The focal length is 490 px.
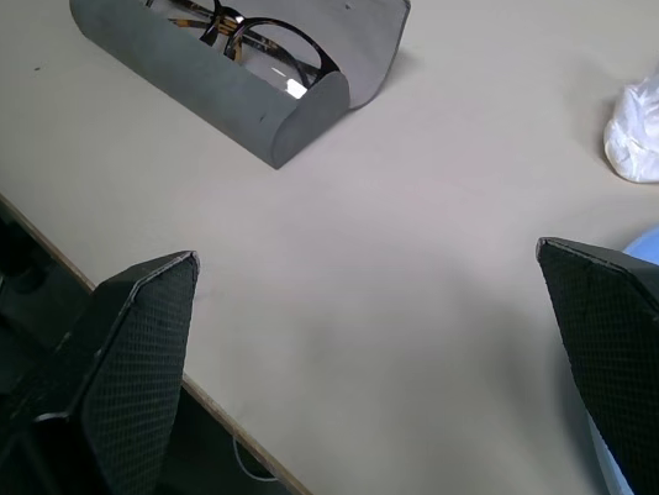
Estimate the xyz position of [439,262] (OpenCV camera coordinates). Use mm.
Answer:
(48, 6, 214)

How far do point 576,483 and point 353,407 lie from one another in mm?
79

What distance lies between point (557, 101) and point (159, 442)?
0.966 feet

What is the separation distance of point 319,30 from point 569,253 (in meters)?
0.24

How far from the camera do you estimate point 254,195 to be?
22.8 cm

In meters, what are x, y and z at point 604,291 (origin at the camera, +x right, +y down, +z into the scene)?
(0.044, 0.007, 0.079)

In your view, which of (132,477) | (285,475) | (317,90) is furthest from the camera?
(317,90)

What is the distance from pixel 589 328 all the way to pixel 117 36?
25.3 cm

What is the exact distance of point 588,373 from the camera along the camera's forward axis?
85 mm

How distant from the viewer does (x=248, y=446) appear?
17.3cm

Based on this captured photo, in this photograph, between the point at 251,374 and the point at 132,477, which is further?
the point at 251,374

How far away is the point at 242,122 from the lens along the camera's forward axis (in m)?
0.22

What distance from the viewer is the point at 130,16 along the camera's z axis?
0.24m

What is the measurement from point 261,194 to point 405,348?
97mm

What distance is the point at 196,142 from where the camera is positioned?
0.797 ft

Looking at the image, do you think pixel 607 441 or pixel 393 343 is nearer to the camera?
pixel 607 441

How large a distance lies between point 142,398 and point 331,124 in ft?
0.68

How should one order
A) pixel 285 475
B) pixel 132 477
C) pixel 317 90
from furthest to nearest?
pixel 317 90
pixel 285 475
pixel 132 477

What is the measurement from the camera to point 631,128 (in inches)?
10.02

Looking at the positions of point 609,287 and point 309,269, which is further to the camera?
point 309,269

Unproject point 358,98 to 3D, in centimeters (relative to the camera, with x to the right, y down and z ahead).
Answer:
(1.6, -8.3, 27.1)

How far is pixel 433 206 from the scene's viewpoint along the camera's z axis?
0.766ft

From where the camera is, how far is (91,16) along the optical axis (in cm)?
25.0
